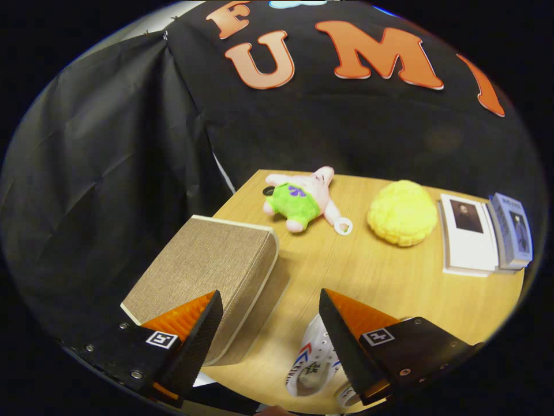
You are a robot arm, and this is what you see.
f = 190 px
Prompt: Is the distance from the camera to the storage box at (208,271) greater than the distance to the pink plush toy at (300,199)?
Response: Nope

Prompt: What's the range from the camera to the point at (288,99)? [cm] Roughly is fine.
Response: ~60 cm

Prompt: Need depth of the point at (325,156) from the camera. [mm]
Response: ~711 mm

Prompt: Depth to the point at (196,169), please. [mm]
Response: ~844 mm

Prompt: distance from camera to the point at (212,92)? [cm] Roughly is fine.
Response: ~69 cm

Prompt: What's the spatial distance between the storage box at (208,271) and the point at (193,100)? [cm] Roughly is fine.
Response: ~95 cm

